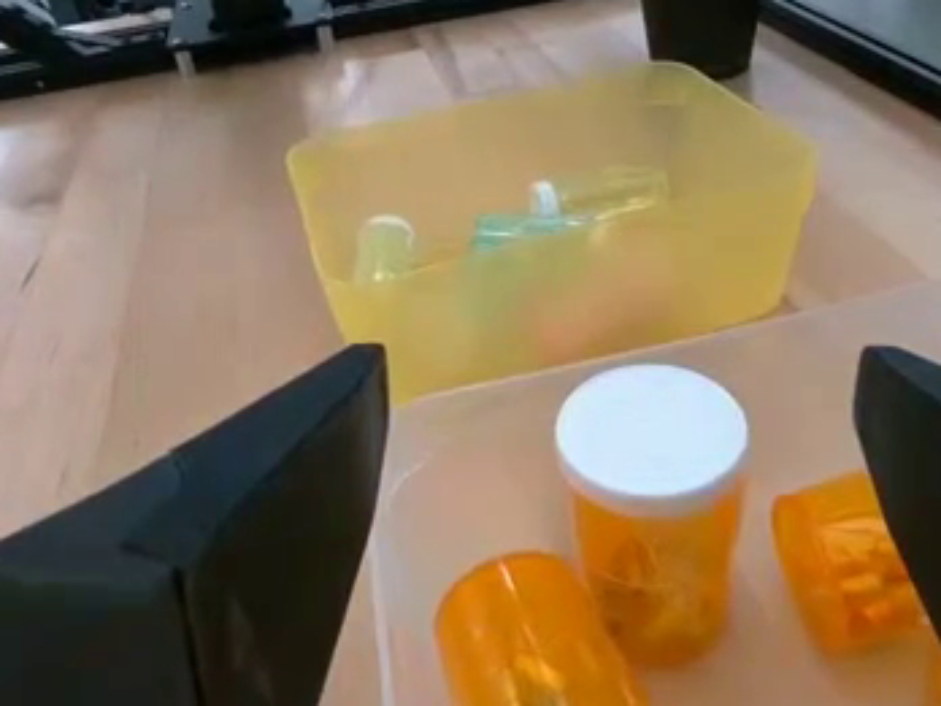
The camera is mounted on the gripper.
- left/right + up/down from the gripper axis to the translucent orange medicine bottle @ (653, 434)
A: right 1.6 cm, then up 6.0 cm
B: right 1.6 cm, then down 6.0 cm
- B
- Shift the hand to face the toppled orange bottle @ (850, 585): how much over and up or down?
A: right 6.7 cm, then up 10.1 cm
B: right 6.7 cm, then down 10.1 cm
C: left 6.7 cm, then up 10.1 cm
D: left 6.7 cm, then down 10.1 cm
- B
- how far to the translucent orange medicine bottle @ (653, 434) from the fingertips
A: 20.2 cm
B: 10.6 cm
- B
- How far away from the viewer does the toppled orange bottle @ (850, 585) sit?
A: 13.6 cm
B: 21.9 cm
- B
